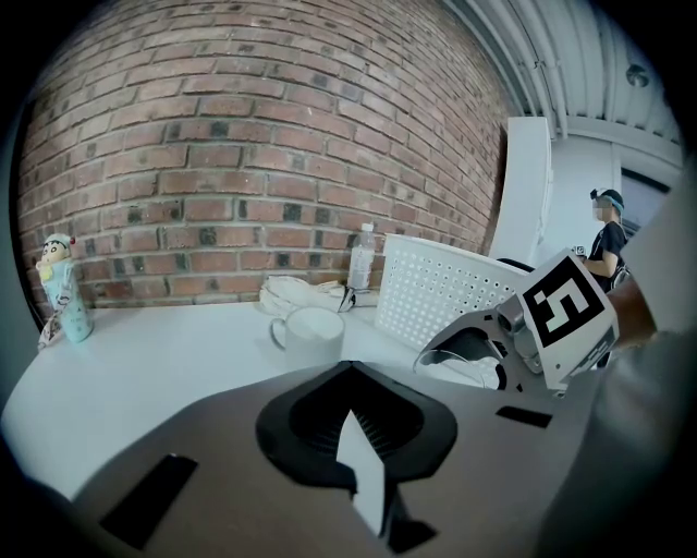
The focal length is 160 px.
Q1. How far away does the spot at pixel (400,205) sit from the point where this was shot?
1) 24.6 cm 2) 49.0 cm
A1. 2) 49.0 cm

Q2. How far away does the spot at pixel (254,235) sit from the point where this was shot?
1) 71.2 cm 2) 34.0 cm 3) 149.2 cm 4) 312.6 cm
A2. 2) 34.0 cm

Q3. How far away does the spot at pixel (280,273) sit from the point where this was shot?
1) 12.0 cm 2) 40.2 cm 3) 22.0 cm 4) 73.6 cm
A3. 2) 40.2 cm

